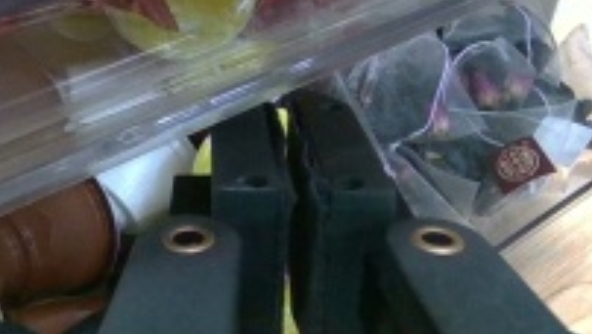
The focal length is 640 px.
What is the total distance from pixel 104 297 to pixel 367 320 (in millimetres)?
114

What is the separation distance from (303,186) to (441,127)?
16.8cm

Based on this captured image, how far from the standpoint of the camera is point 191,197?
3.83 inches

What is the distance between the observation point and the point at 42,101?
0.138 metres

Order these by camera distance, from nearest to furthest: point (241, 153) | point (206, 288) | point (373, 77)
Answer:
point (206, 288), point (241, 153), point (373, 77)

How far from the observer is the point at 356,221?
8.6 cm

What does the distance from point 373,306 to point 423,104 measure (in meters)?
0.176

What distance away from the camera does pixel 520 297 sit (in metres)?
0.070

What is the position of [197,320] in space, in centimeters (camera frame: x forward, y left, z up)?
(6.4, 1.0, -1.6)

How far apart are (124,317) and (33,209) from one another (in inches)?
4.83

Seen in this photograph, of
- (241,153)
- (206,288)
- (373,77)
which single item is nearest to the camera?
(206,288)

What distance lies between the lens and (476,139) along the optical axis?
253mm

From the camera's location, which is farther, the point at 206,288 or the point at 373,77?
the point at 373,77

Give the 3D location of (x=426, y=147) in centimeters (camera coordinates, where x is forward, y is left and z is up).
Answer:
(24.9, -4.9, 0.7)

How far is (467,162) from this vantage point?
0.809 ft

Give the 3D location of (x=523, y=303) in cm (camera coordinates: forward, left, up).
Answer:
(6.9, -2.3, -1.4)

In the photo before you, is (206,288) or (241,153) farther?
(241,153)

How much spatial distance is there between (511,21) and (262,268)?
215 millimetres

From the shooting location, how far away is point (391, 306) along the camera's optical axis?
0.076 meters

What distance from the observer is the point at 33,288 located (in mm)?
172

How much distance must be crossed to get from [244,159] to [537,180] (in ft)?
0.559

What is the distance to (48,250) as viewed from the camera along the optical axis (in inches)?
6.84
